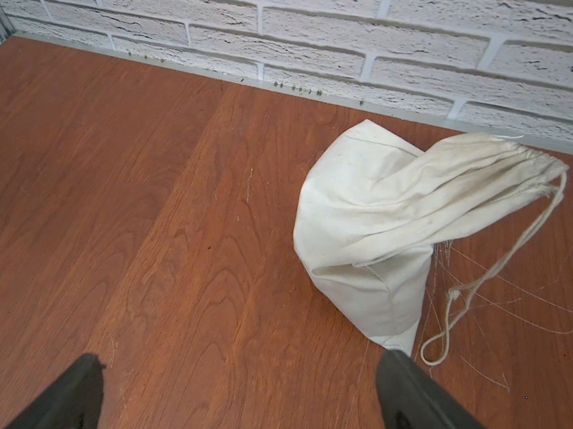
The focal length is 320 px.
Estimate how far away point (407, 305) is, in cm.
27.7
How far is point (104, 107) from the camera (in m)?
0.549
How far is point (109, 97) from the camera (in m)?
0.561
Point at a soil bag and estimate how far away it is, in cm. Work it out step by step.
Position in the image: (371, 232)
Edges: (327, 296), (477, 133)
Apparent size = √((477 - 327)² + (296 - 133)²) = 222 px
Real size ≈ 16.7 cm
Distance = focal length × real size / apparent size = 320 × 16.7 / 222 = 24.1 cm
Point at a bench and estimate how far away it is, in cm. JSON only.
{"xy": [48, 204], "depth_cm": 44.4}
